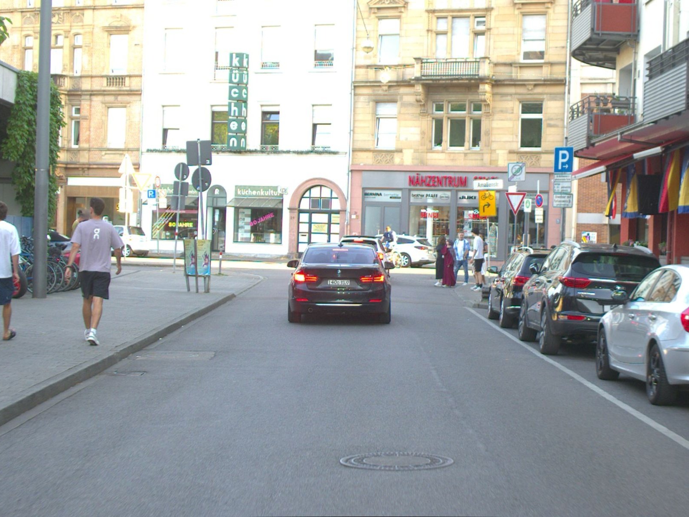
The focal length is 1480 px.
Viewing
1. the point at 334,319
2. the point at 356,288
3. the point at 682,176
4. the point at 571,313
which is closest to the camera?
the point at 571,313

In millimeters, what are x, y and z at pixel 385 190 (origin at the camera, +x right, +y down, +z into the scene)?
(1979, -3249, 70969)

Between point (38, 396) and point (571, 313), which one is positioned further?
point (571, 313)

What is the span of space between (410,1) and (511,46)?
5552 mm

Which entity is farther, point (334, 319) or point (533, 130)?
point (533, 130)

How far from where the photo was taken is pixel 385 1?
232 feet

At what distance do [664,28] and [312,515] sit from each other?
3062cm

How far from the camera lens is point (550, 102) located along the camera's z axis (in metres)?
67.8

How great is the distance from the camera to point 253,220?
74169 millimetres

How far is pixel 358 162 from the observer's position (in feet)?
234

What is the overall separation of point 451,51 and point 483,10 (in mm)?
2510

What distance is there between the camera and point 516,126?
68149 mm

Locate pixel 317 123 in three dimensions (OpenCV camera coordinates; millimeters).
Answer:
(-1349, -6595, 72345)

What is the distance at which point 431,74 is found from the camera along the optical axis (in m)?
68.8

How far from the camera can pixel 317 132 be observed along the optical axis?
7233cm

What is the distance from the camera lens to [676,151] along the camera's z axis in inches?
1229

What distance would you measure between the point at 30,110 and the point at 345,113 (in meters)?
38.1

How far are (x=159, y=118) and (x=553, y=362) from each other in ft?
190

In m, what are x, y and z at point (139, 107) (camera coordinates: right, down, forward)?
(-10.64, -7.76, 76.82)

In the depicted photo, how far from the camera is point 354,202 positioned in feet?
235

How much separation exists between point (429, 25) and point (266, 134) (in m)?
9.98

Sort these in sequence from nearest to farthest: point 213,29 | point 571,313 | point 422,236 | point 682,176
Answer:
point 571,313 → point 682,176 → point 422,236 → point 213,29

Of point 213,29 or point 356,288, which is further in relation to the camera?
point 213,29
